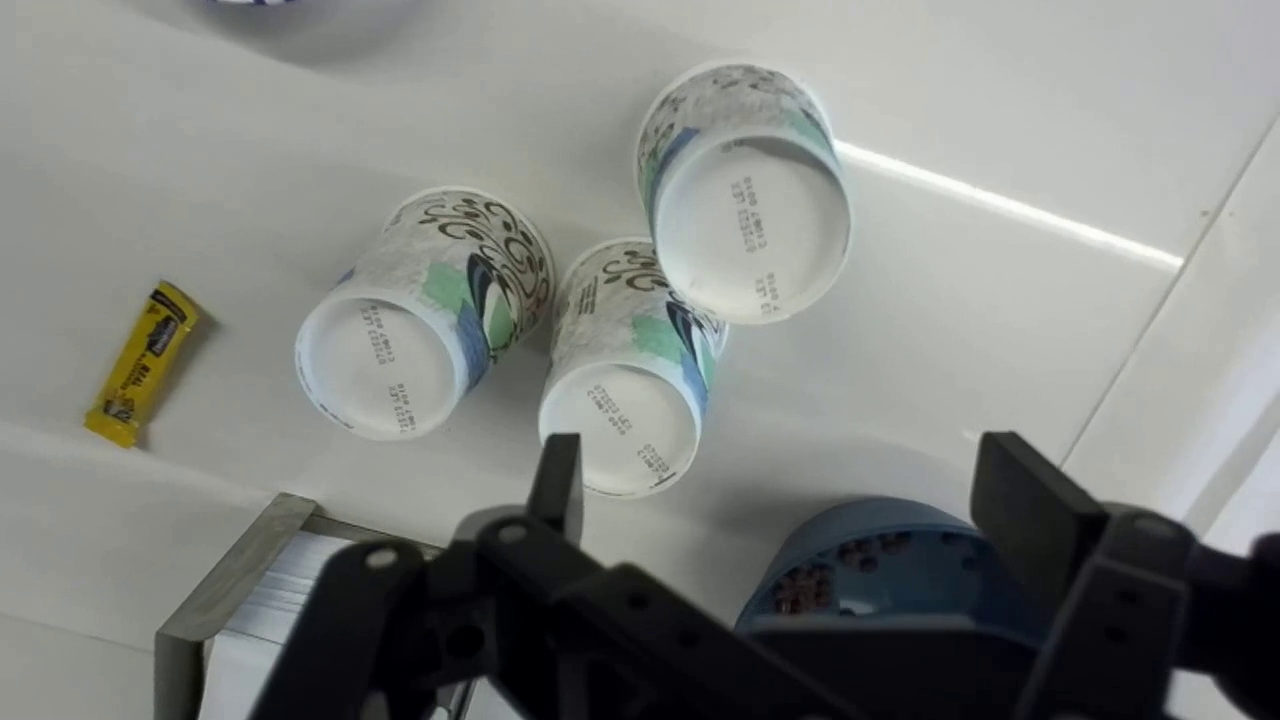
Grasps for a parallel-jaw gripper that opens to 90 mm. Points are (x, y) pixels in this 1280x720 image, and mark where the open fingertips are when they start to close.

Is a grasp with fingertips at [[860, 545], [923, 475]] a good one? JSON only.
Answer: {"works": true}

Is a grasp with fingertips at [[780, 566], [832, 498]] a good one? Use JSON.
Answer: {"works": false, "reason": "finger_hits_object"}

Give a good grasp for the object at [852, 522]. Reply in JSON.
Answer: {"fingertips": [[796, 489], [855, 554]]}

